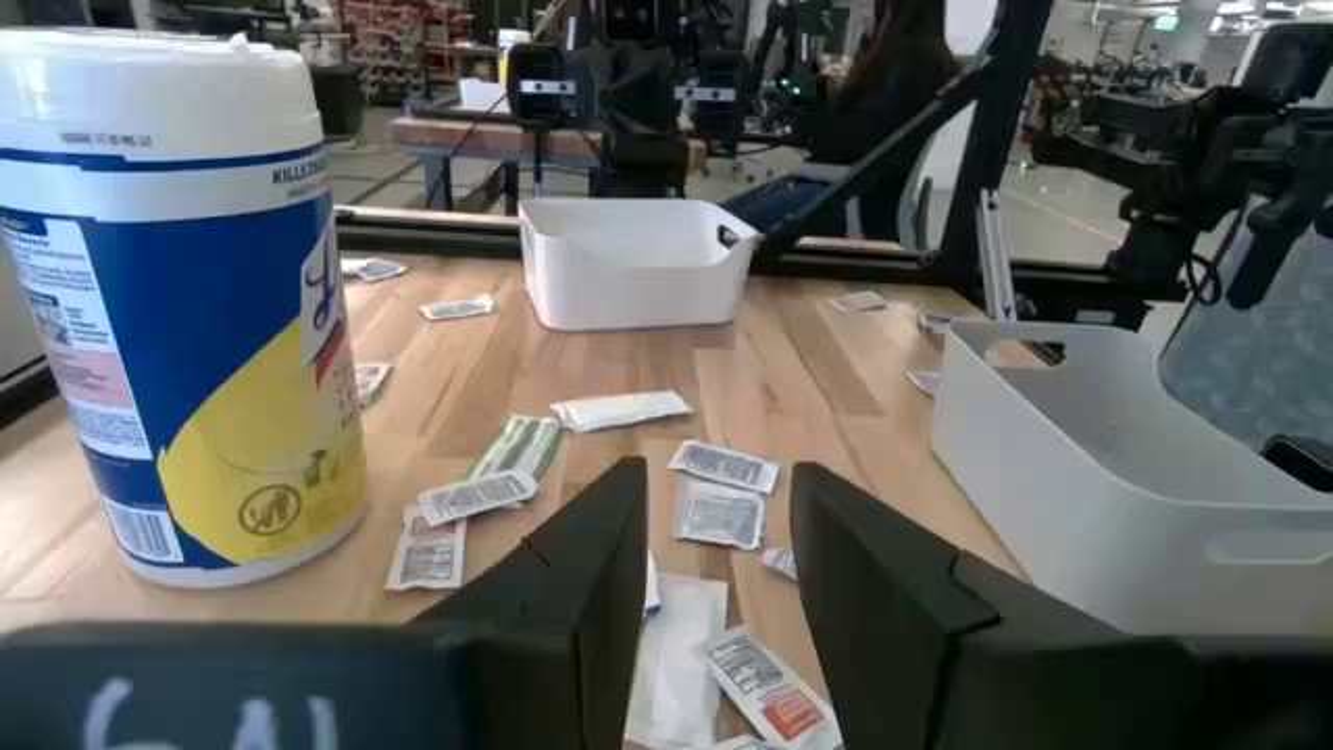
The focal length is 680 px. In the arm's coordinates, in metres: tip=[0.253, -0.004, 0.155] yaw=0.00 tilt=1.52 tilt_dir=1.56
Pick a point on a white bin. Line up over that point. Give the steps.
White bin: at (1159, 530)
Going straight down, the gripper lands: below the image
Gap right in the image ~ 0.193 m
Gap up in the image ~ 0.133 m
Image right, in the arm's axes = (cos(yaw), sin(yaw)) = (cos(0.00), sin(0.00)) = (1.000, 0.000)
Image up, in the arm's axes = (-sin(yaw), cos(yaw)) = (0.000, 1.000)
Move = gap right * image right + gap up * image up = 0.193 * (1.000, 0.000) + 0.133 * (0.000, 1.000) = (0.193, 0.133) m
Target = tip + move = (0.253, -0.004) + (0.193, 0.133) = (0.446, 0.129) m
Distance to move = sqrt(0.193**2 + 0.133**2) = 0.234 m
Lined up before the move (within 0.02 m)? 0.234 >= 0.02, so no
